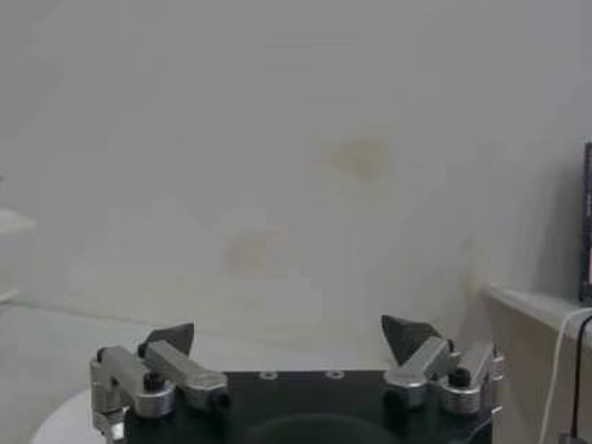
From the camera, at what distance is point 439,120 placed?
75.8 cm

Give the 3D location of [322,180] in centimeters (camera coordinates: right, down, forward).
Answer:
(4.1, -6.6, 74.3)

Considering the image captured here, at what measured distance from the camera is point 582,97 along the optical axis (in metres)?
0.790

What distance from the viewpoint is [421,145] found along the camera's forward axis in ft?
2.487

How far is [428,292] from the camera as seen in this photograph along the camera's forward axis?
0.788 metres

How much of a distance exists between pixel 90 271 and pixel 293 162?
361 millimetres

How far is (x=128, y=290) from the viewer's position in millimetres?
718

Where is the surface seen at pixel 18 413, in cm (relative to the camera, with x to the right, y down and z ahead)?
(-26.9, 18.6, 43.1)

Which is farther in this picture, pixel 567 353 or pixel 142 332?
pixel 142 332

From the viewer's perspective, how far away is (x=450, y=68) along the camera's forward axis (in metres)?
0.752

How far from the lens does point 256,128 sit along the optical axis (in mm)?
722

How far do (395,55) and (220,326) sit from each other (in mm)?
514

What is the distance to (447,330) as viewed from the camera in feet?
2.625

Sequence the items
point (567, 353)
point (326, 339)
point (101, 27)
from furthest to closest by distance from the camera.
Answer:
1. point (326, 339)
2. point (101, 27)
3. point (567, 353)

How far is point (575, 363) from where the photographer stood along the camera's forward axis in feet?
1.822

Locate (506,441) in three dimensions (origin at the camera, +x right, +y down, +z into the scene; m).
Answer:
(0.364, 0.381, 0.817)

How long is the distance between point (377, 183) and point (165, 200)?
33.9 centimetres

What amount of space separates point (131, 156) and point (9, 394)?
37.5 centimetres

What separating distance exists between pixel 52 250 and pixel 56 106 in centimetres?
22.3

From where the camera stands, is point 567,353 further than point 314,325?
No

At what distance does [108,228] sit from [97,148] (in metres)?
0.125

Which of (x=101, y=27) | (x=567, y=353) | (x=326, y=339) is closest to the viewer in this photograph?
(x=567, y=353)
